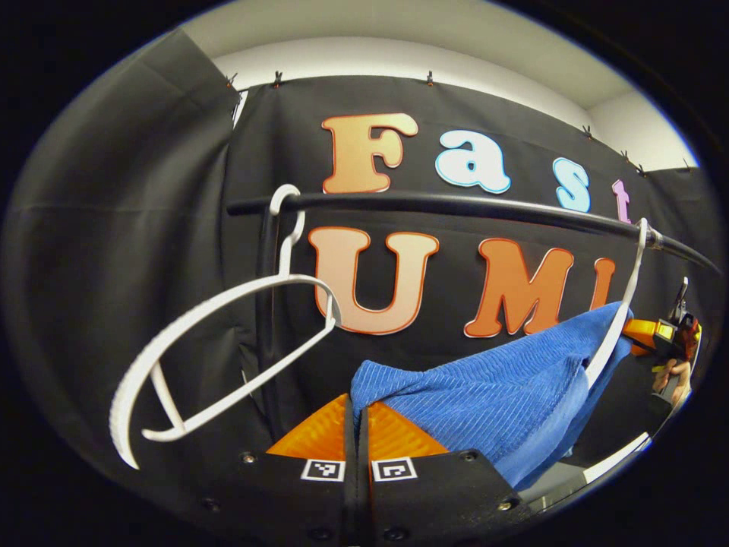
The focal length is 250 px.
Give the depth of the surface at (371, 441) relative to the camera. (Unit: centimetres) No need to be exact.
9 centimetres.

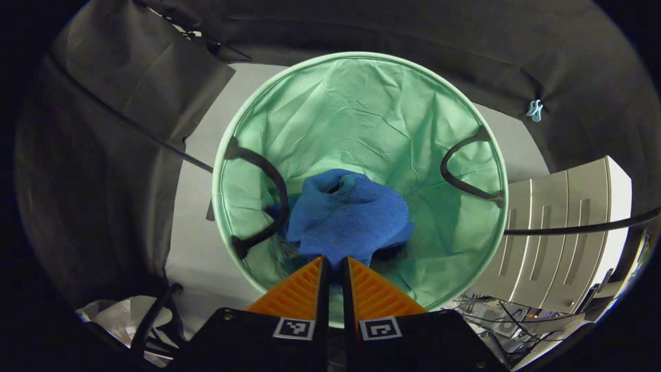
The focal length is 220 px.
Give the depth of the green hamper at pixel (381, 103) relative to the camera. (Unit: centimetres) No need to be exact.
35 centimetres.

